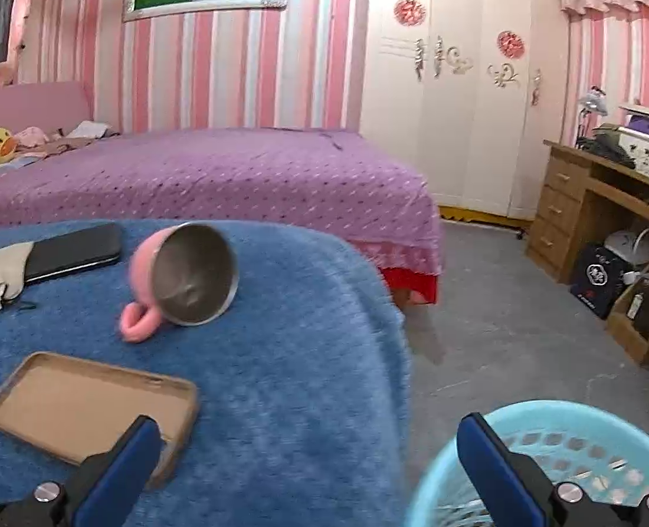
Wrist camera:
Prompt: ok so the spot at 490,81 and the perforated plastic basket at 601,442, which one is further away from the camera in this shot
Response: The spot at 490,81

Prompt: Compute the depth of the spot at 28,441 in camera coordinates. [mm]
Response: 139 mm

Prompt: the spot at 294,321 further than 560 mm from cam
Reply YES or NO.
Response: NO

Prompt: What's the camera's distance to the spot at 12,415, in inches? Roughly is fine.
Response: 6 in

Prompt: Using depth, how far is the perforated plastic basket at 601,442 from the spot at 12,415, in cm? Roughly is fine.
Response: 43 cm

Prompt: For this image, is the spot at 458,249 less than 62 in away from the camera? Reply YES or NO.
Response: NO

